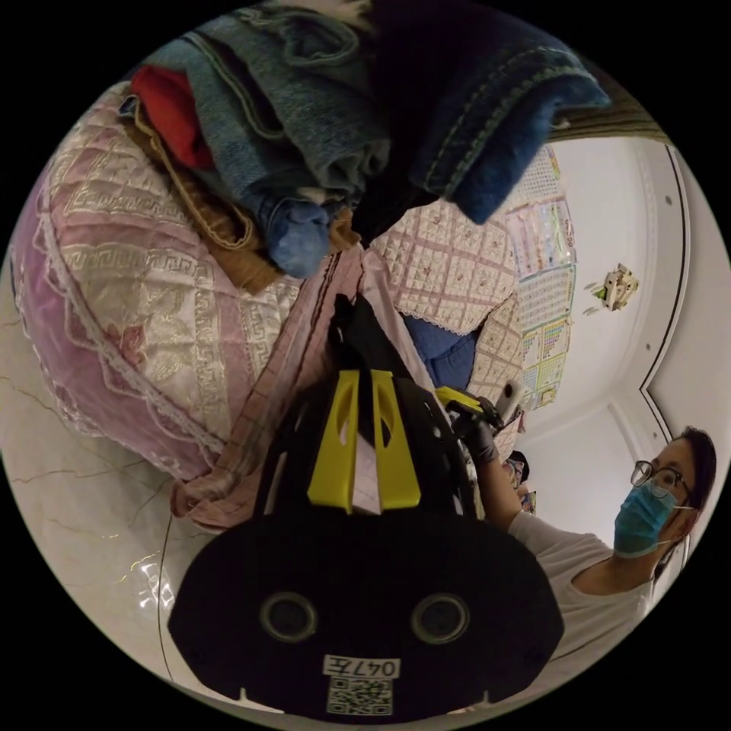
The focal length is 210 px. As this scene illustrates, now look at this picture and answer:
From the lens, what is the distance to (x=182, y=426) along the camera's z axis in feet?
0.382

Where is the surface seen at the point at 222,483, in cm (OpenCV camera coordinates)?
(-11.9, 9.2, 13.8)

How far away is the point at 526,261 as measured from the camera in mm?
1155

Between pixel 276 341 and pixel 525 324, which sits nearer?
pixel 276 341

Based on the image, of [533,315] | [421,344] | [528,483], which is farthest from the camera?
[528,483]

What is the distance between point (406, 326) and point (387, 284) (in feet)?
0.847

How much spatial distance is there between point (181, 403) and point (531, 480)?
3.750 meters

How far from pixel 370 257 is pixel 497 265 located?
65.2 cm

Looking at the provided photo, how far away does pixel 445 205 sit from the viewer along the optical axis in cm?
61.3

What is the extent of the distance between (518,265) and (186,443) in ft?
5.910

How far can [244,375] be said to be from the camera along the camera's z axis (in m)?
0.158

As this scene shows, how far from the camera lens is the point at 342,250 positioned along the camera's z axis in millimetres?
422

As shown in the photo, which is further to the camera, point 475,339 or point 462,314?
point 475,339

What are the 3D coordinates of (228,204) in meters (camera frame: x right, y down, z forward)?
(-0.109, -0.131, 0.114)

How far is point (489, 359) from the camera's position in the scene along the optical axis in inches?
45.37

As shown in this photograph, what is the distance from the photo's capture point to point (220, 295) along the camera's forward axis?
147 mm

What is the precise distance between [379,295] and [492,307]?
74.1 centimetres

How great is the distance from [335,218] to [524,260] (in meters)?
1.480

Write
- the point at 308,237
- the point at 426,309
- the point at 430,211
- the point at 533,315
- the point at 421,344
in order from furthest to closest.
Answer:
1. the point at 533,315
2. the point at 421,344
3. the point at 426,309
4. the point at 430,211
5. the point at 308,237

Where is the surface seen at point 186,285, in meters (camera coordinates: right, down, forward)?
(-0.137, -0.065, 0.119)

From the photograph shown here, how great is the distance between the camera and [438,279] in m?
0.765

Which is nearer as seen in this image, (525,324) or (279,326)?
(279,326)

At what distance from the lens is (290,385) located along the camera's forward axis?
190 mm
